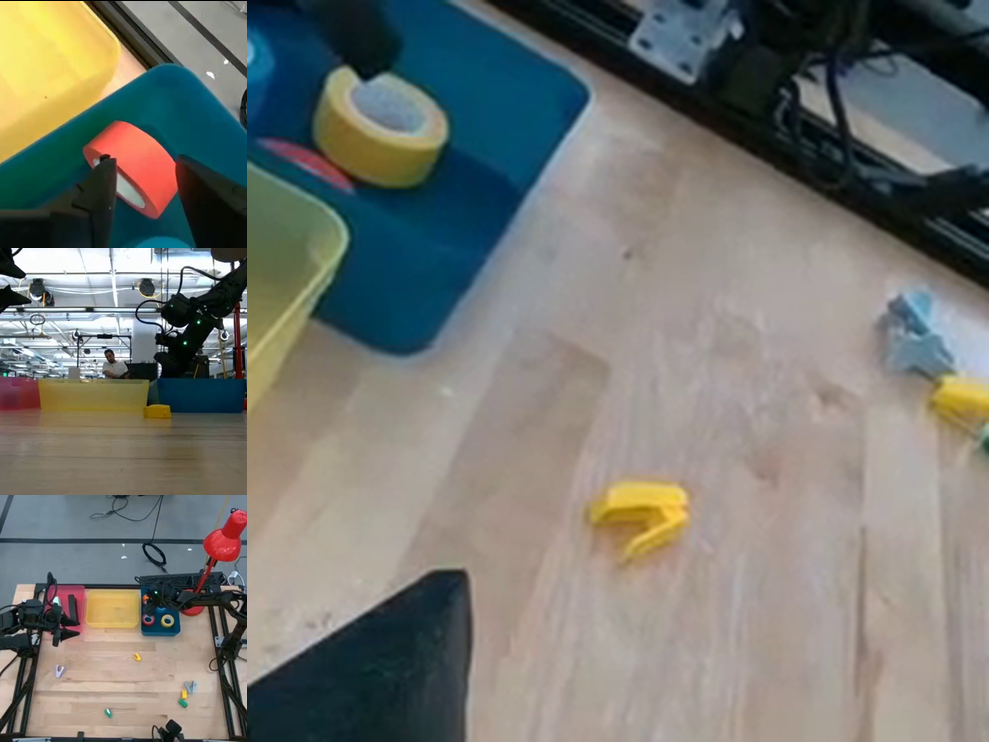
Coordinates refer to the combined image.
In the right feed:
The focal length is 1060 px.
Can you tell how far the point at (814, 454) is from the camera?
52.4 cm

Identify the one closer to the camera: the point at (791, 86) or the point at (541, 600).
The point at (541, 600)

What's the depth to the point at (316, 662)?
8.2 cm

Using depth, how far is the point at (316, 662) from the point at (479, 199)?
47.5 cm

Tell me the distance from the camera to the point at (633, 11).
76.1 cm

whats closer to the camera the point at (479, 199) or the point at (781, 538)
The point at (781, 538)

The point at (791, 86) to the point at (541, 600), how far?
46.8 cm

